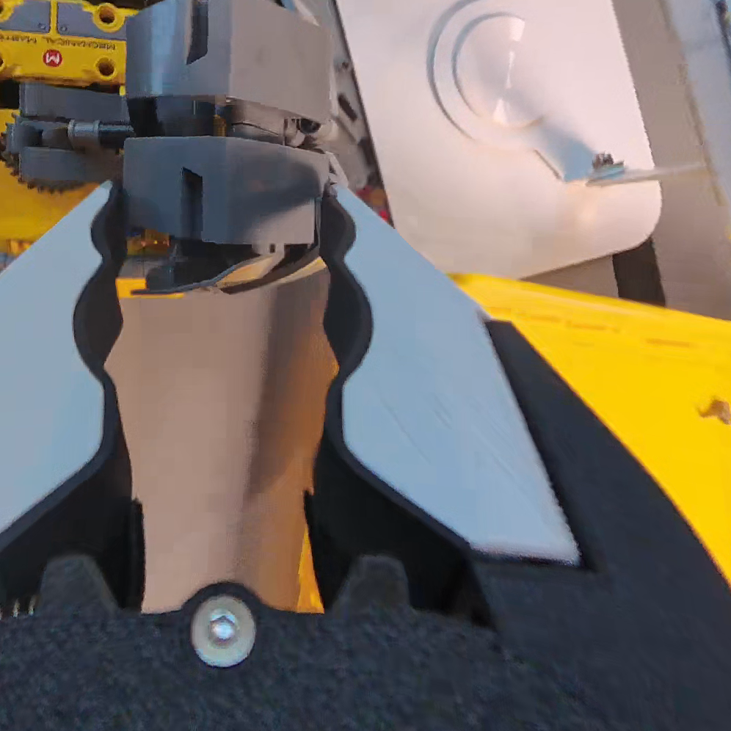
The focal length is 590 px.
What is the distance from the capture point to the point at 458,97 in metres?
0.32

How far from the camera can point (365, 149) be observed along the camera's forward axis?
309mm

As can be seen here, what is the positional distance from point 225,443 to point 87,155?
18.1 centimetres

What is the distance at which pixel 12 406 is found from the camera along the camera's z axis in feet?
0.23

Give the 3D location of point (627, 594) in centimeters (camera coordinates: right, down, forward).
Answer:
(2.4, 2.1, 7.1)

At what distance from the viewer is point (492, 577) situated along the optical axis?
0.227ft

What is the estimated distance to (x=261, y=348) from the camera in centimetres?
30.1

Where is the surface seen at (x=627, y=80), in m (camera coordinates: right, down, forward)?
(0.149, -0.169, 0.363)

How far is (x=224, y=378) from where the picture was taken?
29.5 cm

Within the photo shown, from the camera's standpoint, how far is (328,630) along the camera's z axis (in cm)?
5.8

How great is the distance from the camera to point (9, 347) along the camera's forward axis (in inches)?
3.08

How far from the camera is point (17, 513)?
62mm

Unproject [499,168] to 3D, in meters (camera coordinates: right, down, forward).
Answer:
(0.072, -0.111, 0.338)
